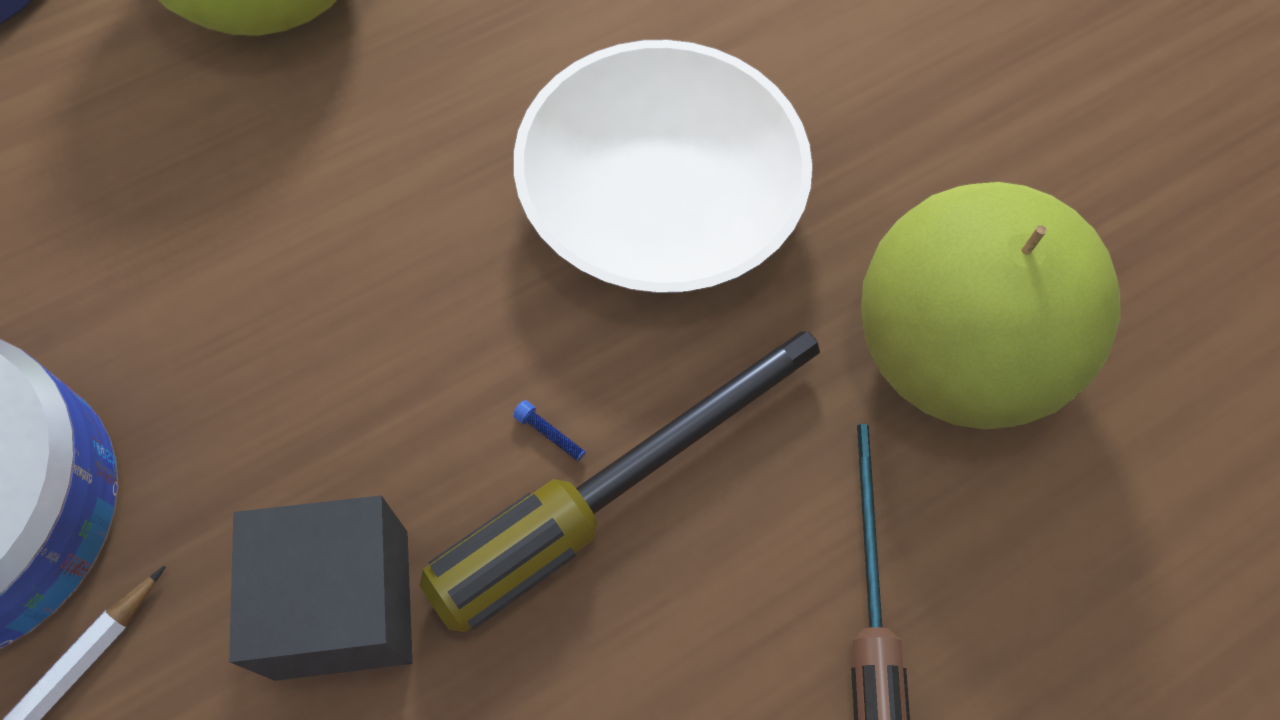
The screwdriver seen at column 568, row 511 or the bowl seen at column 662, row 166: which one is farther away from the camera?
Looking at the screwdriver seen at column 568, row 511 and the bowl seen at column 662, row 166, the one further back is the bowl.

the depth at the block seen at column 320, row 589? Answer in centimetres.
From where the picture was taken, the block seen at column 320, row 589 is about 25.3 centimetres away.

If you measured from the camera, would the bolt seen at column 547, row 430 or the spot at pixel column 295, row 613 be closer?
Comparing the bolt seen at column 547, row 430 with the spot at pixel column 295, row 613, the nearer to the camera is the spot at pixel column 295, row 613.

